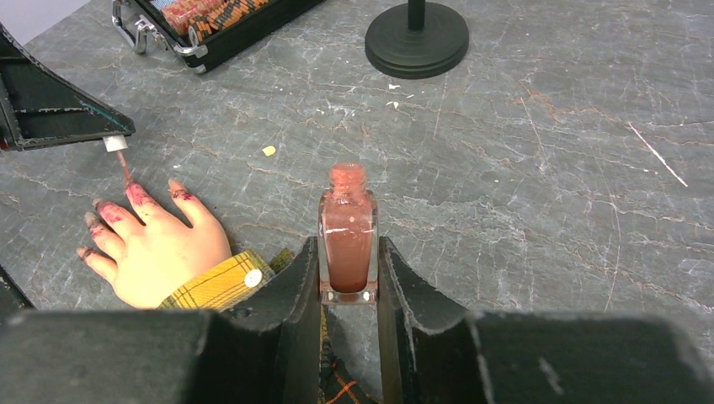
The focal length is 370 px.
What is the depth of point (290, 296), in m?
0.086
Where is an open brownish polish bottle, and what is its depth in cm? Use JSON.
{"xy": [347, 223], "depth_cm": 11.8}
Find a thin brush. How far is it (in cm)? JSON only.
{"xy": [124, 166], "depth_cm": 35.0}
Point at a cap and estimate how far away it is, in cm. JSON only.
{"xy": [110, 143], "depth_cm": 31.8}
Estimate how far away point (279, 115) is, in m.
0.369
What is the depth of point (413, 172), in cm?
31.4
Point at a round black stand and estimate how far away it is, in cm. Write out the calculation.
Position in the image: (417, 38)
Opposite edges: (364, 39), (469, 39)
Size in the image = 469 − 364 = 105 px
Real size ≈ 10.8 cm
Distance = focal length × real size / size in the image = 370 × 10.8 / 105 = 38.1 cm
